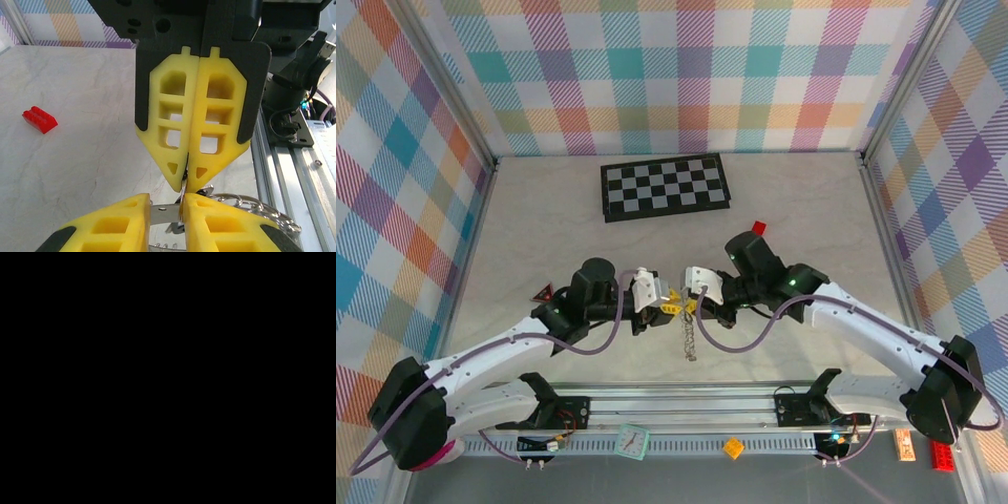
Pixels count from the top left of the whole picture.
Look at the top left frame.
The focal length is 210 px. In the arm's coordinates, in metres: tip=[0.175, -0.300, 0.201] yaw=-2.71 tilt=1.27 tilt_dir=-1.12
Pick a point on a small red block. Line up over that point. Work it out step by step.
Small red block: at (40, 118)
Going straight down, the gripper lands at: (168, 216)
Gap right in the image: about -0.243 m
Gap up in the image: about 0.247 m
Image right, in the arm's axes = (cos(yaw), sin(yaw)) = (cos(-2.71), sin(-2.71)) = (-0.908, -0.418)
Image up, in the arm's axes = (-sin(yaw), cos(yaw)) = (0.418, -0.908)
Move = gap right * image right + gap up * image up = -0.243 * (-0.908, -0.418) + 0.247 * (0.418, -0.908) = (0.324, -0.123) m
New position = tip + move = (0.175, -0.300) + (0.324, -0.123) = (0.499, -0.423) m
Length of the move = sqrt(0.324^2 + (-0.123)^2) = 0.347 m
Lined up to begin with (within 0.02 m)? 0.347 >= 0.02, so no
